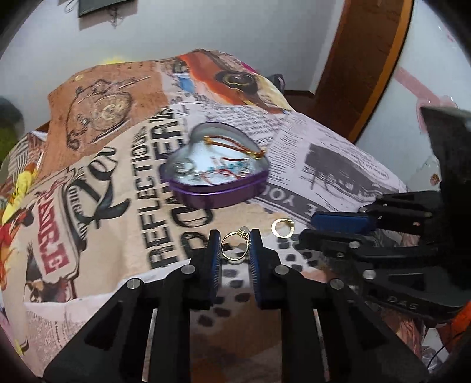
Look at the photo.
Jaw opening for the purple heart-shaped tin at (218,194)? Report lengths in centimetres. About 8.9 cm across.
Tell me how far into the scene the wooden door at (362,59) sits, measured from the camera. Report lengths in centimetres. Roughly 107.1 cm from the viewpoint.
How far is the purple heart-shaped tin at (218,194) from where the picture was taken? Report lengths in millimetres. Maybe 160 mm.
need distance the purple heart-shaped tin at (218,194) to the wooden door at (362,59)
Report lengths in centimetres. That's roughly 199.9 cm.
